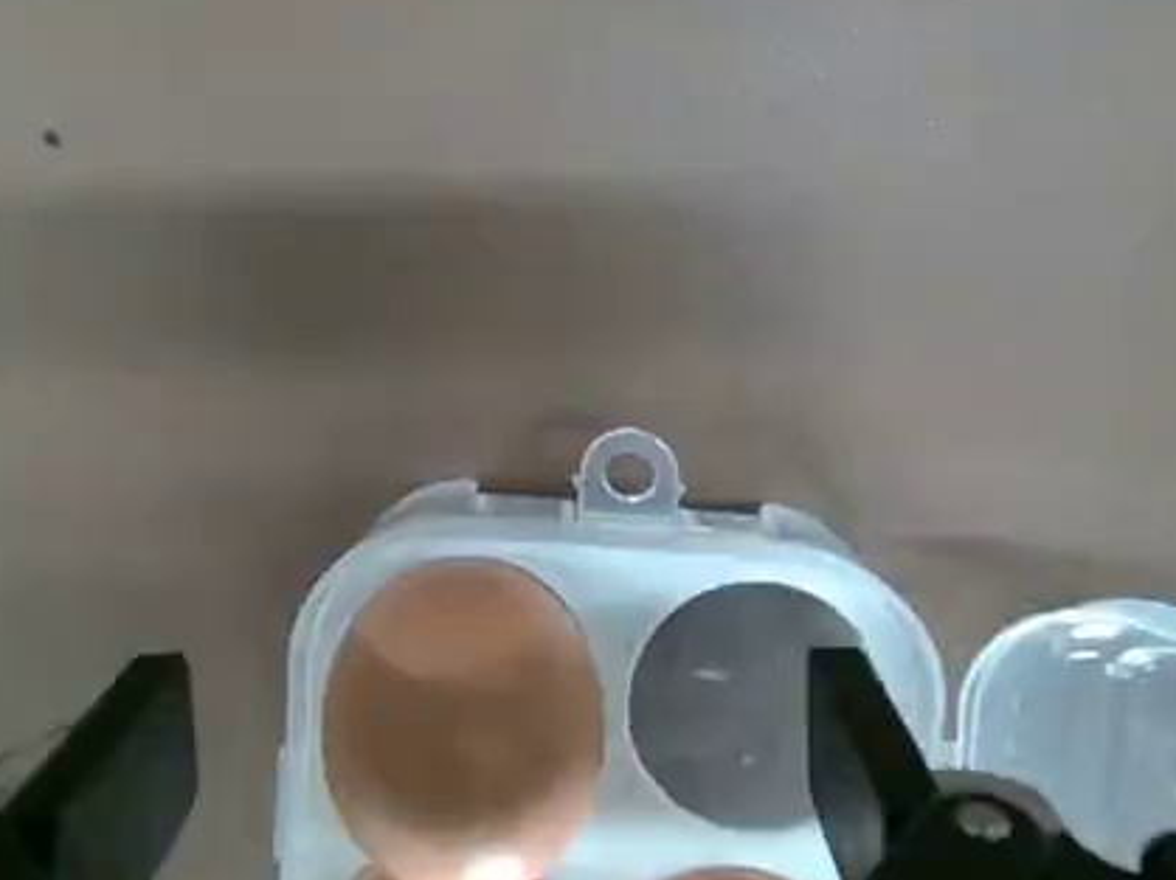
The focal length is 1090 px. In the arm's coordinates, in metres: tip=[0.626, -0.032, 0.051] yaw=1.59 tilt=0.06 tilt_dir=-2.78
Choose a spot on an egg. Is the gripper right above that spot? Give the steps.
Egg: at (457, 729)
Spot straight below the gripper: (512, 647)
Gap right in the image ≈ -0.007 m
Gap up in the image ≈ -0.010 m
Image right, in the arm's axes = (cos(yaw), sin(yaw)) = (cos(1.59), sin(1.59)) = (-0.019, 1.000)
Image up, in the arm's axes = (-sin(yaw), cos(yaw)) = (-1.000, -0.019)
Move = gap right × image right + gap up × image up = -0.007 × (-0.019, 1.000) + (-0.010) × (-1.000, -0.019) = (0.010, -0.007) m
Goal = tip + move = (0.626, -0.032) + (0.010, -0.007) = (0.636, -0.039) m
Distance to move = √(0.010² + (-0.007)²) = 0.012 m
Lined up (within 0.02 m)? 0.012 < 0.02, so yes
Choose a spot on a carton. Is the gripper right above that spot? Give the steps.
Carton: at (609, 729)
Spot straight below the gripper: (512, 647)
Gap right in the image ≈ 0.015 m
Gap up in the image ≈ -0.019 m
Image right, in the arm's axes = (cos(yaw), sin(yaw)) = (cos(1.59), sin(1.59)) = (-0.019, 1.000)
Image up, in the arm's axes = (-sin(yaw), cos(yaw)) = (-1.000, -0.019)
Move = gap right × image right + gap up × image up = 0.015 × (-0.019, 1.000) + (-0.019) × (-1.000, -0.019) = (0.019, 0.015) m
Goal = tip + move = (0.626, -0.032) + (0.019, 0.015) = (0.645, -0.017) m
Distance to move = √(0.019² + 0.015²) = 0.024 m
Lined up (within 0.02 m)? 0.024 ≥ 0.02, so no
